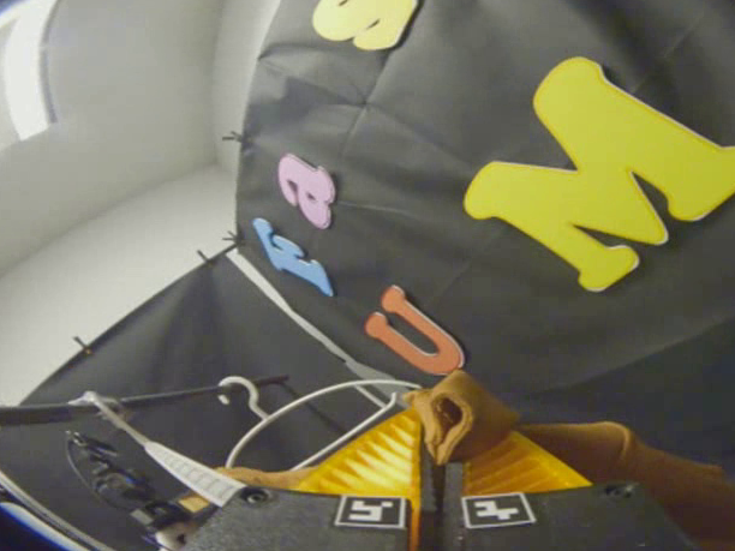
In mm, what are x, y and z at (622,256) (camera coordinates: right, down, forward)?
(339, -36, 401)

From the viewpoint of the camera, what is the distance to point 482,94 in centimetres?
39.3

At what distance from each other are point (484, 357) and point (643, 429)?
0.431 meters

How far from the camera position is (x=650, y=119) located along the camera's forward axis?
0.259 metres

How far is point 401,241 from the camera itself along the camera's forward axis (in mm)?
695

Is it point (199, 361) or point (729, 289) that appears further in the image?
point (199, 361)

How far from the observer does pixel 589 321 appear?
0.512 m

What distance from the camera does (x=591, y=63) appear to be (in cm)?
26.4

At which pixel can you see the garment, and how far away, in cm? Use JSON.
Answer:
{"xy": [458, 418], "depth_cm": 10.9}

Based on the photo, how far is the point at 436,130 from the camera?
480 mm

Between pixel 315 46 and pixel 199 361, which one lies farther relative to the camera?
pixel 199 361

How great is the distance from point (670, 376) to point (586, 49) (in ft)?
1.994

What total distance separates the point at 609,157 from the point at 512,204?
0.169 metres

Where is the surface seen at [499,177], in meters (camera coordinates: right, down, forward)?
(0.174, -0.156, 0.460)

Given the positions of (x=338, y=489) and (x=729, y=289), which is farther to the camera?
(x=729, y=289)

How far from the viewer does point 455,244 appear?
0.606m

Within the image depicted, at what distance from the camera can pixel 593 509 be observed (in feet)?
0.168

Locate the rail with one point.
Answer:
[61,409]

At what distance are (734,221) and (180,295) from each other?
1.601 m
